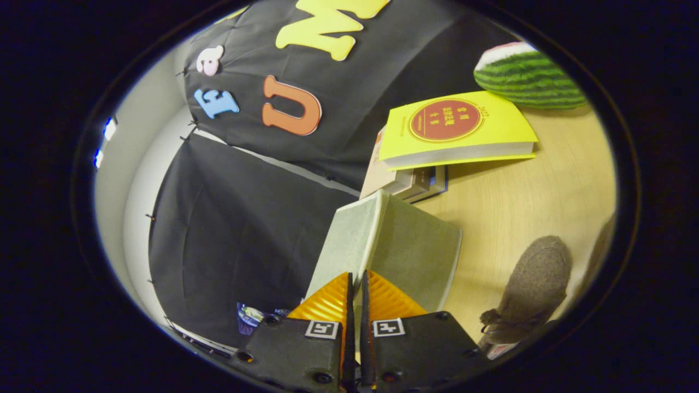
**Question:** Find the depth of the storage box at column 393, row 245.
**Answer:** Approximately 0.169 m

**Question:** Find the depth of the black cloth wall at column 229, row 229.
**Answer:** Approximately 0.870 m

**Question:** Find the depth of the yellow book at column 464, row 131.
**Answer:** Approximately 0.216 m

**Question:** Find the depth of pixel column 428, row 118.
**Answer:** Approximately 0.275 m

**Question:** Find the depth of pixel column 492, row 263.
**Answer:** Approximately 0.175 m

**Question:** Find the depth of pixel column 468, row 186.
**Answer:** Approximately 0.286 m

